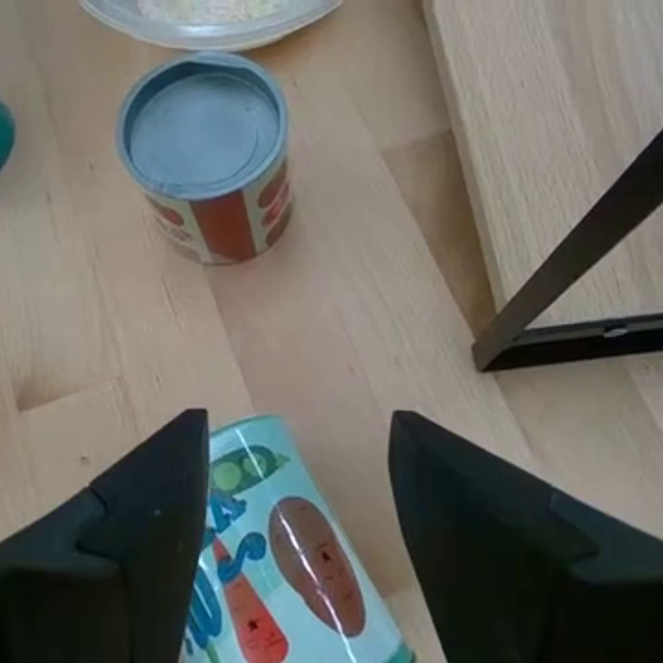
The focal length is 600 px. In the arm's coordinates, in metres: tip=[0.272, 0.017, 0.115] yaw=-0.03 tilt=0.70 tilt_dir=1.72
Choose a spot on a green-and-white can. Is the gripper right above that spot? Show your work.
Green-and-white can: pixel (279, 571)
Spot straight below the gripper: (326, 488)
Offset right in the picture ≈ -0.012 m
Offset up in the picture ≈ -0.026 m
Picture right, in the arm's axes = (cos(yaw), sin(yaw)) = (cos(-0.03), sin(-0.03)) = (1.000, -0.030)
Picture up, in the arm's axes = (-sin(yaw), cos(yaw)) = (0.030, 1.000)
Move = offset right × picture right + offset up × picture up = -0.012 × (1.000, -0.030) + (-0.026) × (0.030, 1.000) = (-0.013, -0.026) m
Target = tip + move = (0.272, 0.017) + (-0.013, -0.026) = (0.259, -0.009) m
Distance to move = √((-0.013)² + (-0.026)²) = 0.029 m
Lined up (within 0.02 m)? 0.029 ≥ 0.02, so no
